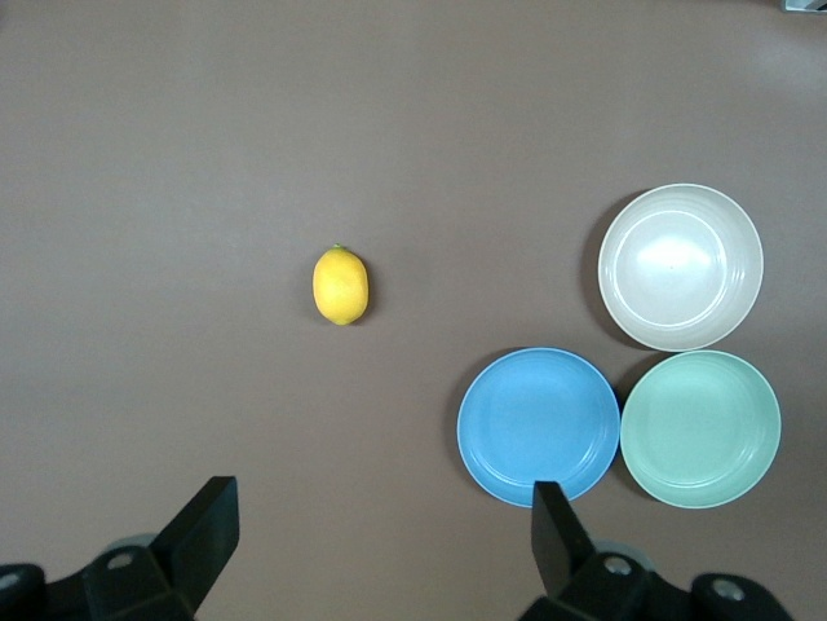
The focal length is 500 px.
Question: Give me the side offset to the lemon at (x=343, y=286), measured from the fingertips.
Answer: I'd say 7.3 centimeters left.

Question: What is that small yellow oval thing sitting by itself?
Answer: It looks like a lemon.

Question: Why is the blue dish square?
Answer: It's actually round.

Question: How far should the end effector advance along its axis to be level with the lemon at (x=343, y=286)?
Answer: The lemon at (x=343, y=286) is 39.6 centimeters ahead.

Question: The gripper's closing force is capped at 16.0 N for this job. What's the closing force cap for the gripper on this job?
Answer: The closing force is capped at 16.0 N.

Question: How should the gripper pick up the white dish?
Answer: Grip it gently by the rim and keep it level as it lifts.

